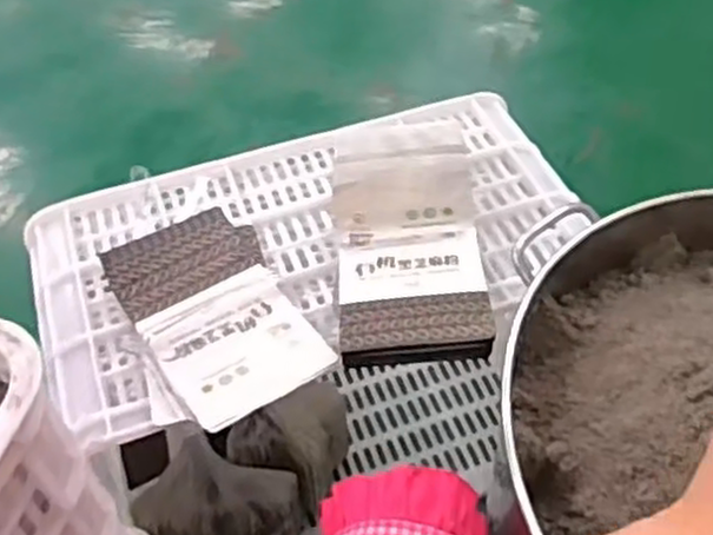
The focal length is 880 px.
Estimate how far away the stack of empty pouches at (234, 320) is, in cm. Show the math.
Opposite edges: (163, 226), (271, 405)
Actual size ≈ 19.9 cm
Size in the image = sqrt((271 - 163)^2 + (405 - 226)^2) = 209 px
Depth = focal length * actual size / size in the image = 880 * 19.9 / 209 = 83.8 cm
